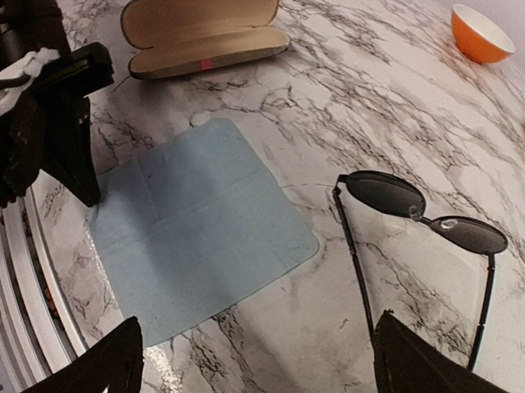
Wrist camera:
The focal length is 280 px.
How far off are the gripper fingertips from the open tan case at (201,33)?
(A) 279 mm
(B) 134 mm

(A) 279 mm

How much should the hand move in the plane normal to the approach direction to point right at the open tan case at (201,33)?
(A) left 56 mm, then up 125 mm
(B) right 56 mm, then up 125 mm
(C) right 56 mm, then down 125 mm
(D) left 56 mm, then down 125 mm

(A) left 56 mm, then up 125 mm

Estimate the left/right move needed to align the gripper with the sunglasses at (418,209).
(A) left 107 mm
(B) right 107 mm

(B) right 107 mm

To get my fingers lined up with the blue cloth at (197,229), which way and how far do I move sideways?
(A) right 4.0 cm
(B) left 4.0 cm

(B) left 4.0 cm

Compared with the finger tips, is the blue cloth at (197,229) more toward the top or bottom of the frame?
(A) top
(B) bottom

(A) top

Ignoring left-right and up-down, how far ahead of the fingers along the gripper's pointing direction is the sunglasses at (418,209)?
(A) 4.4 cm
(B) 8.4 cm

(B) 8.4 cm

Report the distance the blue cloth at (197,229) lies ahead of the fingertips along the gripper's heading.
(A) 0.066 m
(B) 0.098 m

(B) 0.098 m

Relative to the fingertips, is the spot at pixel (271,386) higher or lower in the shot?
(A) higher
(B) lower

(B) lower

